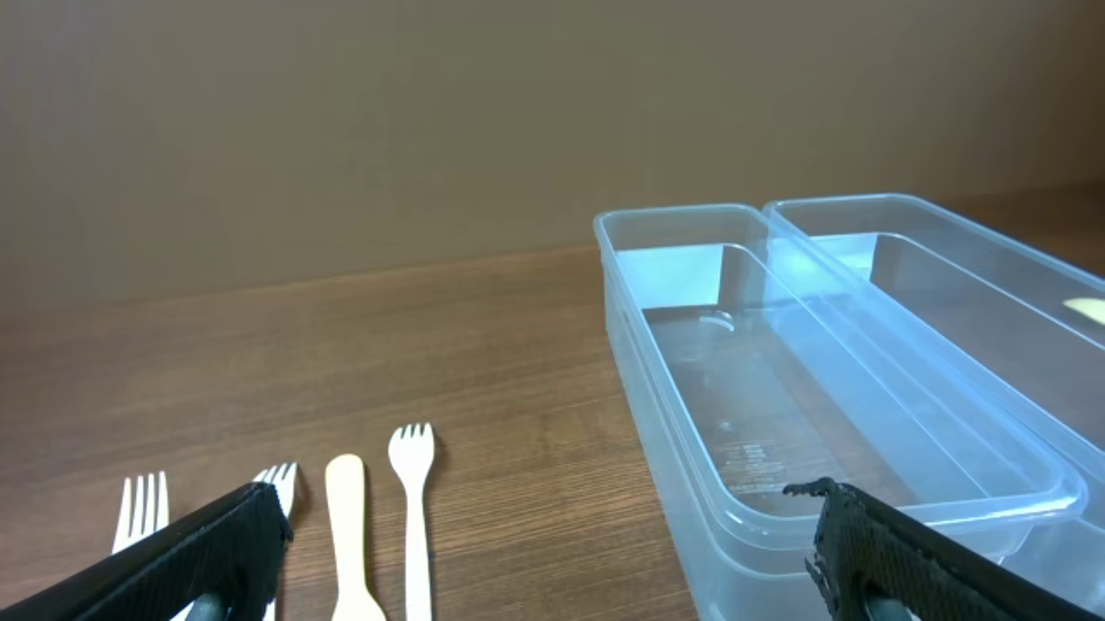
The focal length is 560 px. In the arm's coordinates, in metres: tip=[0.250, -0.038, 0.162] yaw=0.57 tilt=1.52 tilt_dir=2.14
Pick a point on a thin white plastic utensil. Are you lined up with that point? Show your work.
Thin white plastic utensil: at (347, 523)
Going straight down, the gripper lands: below the image
Offset right in the image ≈ -0.119 m
Offset up in the image ≈ 0.146 m
Image right, in the arm's axes = (cos(yaw), sin(yaw)) = (cos(0.57), sin(0.57)) = (0.842, 0.540)
Image up, in the arm's axes = (-sin(yaw), cos(yaw)) = (-0.540, 0.842)
Move = offset right · image right + offset up · image up = -0.119 · (0.842, 0.540) + 0.146 · (-0.540, 0.842) = (-0.179, 0.059) m
New position = tip + move = (0.250, -0.038) + (-0.179, 0.059) = (0.071, 0.021) m
Distance to move = √((-0.179)² + 0.059²) = 0.188 m
Lined up (within 0.02 m)? 0.188 ≥ 0.02, so no
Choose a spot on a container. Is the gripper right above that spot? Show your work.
Container: at (777, 402)
Going straight down, the gripper lands: below the image
Offset right in the image ≈ 0.150 m
Offset up in the image ≈ 0.241 m
Image right, in the arm's axes = (cos(yaw), sin(yaw)) = (cos(0.57), sin(0.57)) = (0.842, 0.540)
Image up, in the arm's axes = (-sin(yaw), cos(yaw)) = (-0.540, 0.842)
Move = offset right · image right + offset up · image up = 0.150 · (0.842, 0.540) + 0.241 · (-0.540, 0.842) = (-0.004, 0.284) m
New position = tip + move = (0.250, -0.038) + (-0.004, 0.284) = (0.246, 0.246) m
Distance to move = √((-0.004)² + 0.284²) = 0.284 m
Lined up (within 0.02 m)? 0.284 ≥ 0.02, so no
